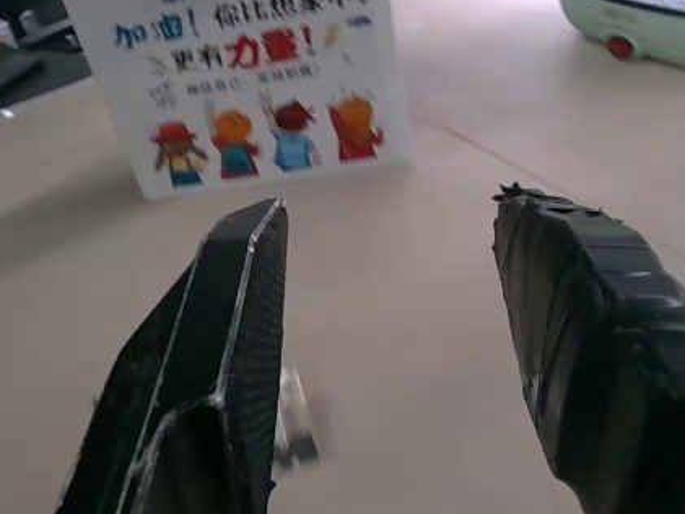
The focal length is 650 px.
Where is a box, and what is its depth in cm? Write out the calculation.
Location: (231, 18)
Opposite edges: (93, 70), (389, 14)
Span in pixels = √((389 − 93)² + (70 − 14)²) = 301 px
Actual span ≈ 15.9 cm
Depth = focal length × actual span ÷ span in pixels = 650 × 15.9 ÷ 301 = 34.3 cm
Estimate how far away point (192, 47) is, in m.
0.331
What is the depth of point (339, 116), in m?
0.339
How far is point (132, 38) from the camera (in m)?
0.333
